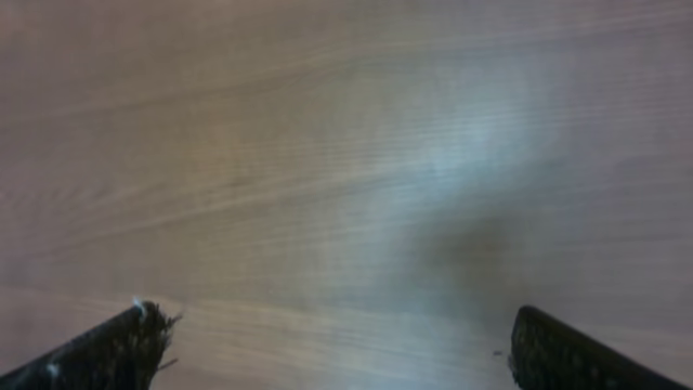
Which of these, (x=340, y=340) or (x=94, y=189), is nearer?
(x=340, y=340)

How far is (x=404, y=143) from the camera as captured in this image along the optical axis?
0.953 feet

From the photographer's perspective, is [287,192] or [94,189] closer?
[287,192]

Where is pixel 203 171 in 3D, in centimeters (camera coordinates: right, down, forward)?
(-14.3, -2.2, 35.7)

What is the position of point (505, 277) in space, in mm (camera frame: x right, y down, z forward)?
(122, 64, 264)

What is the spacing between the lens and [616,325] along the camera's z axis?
9.48 inches

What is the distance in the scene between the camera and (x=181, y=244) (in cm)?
36.5

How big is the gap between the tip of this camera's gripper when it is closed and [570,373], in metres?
0.05

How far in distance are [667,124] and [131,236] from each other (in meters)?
0.49

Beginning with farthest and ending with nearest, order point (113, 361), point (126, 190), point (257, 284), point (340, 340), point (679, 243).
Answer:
1. point (126, 190)
2. point (257, 284)
3. point (340, 340)
4. point (679, 243)
5. point (113, 361)

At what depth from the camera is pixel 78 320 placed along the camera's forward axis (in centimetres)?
41.3

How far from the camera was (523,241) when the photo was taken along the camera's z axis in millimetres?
261

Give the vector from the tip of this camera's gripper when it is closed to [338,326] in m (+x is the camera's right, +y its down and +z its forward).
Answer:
(-0.004, 0.082, 0.212)

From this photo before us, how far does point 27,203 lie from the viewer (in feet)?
1.47

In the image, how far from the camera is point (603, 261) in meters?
0.24

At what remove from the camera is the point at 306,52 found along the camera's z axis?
320mm

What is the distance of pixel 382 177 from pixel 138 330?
0.23m

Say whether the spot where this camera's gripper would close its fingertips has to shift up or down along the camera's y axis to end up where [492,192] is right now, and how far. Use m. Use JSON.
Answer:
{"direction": "up", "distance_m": 0.036}

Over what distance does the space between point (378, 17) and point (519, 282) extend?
0.24 metres

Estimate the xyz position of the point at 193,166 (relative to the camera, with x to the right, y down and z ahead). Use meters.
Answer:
(-0.154, -0.028, 0.361)

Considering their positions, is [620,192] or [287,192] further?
[287,192]

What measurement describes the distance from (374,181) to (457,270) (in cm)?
9.8

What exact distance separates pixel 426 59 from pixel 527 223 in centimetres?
15.1

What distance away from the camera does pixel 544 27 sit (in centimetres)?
25.8

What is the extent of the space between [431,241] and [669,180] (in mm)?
162

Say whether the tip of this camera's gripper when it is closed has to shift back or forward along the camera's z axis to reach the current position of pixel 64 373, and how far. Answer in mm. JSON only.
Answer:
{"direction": "back", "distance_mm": 34}

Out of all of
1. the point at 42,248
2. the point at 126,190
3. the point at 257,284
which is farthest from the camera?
the point at 42,248
